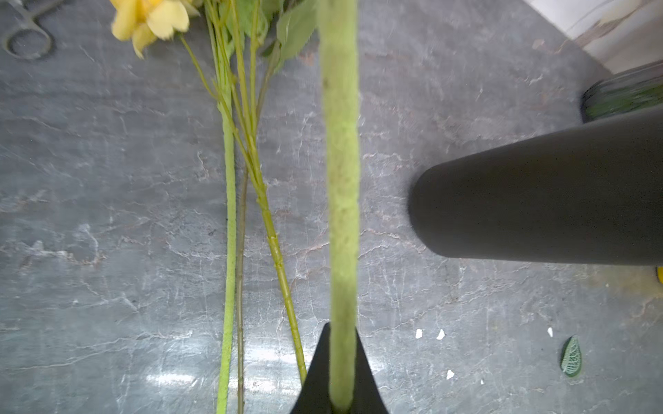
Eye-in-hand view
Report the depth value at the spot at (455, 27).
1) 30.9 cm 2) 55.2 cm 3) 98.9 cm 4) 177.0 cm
1)
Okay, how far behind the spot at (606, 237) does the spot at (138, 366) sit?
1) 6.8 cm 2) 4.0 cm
2)
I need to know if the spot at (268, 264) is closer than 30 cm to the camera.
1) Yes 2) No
1)
